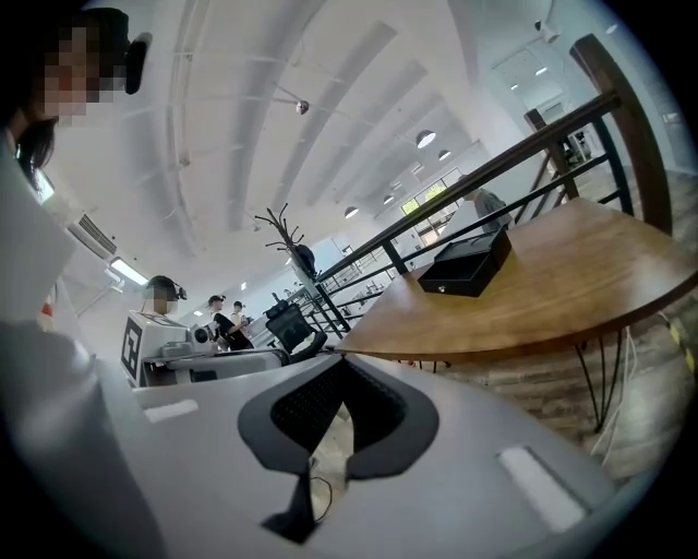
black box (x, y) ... <466, 266>
